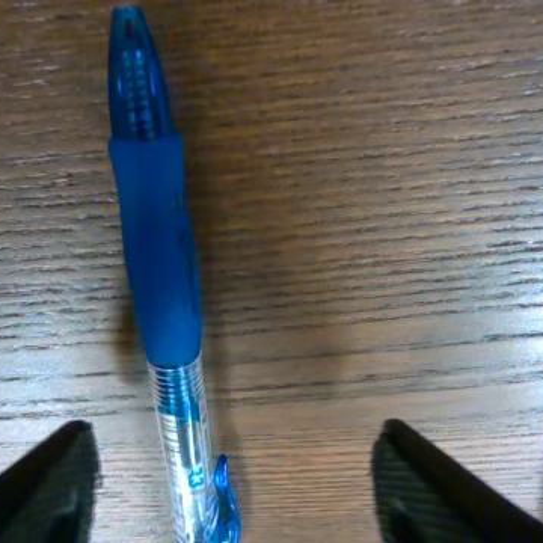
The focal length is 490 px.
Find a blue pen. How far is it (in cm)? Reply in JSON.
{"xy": [147, 142], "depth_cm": 7.3}
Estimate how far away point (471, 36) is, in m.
0.07
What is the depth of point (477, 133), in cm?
7.8
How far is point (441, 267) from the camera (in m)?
0.09
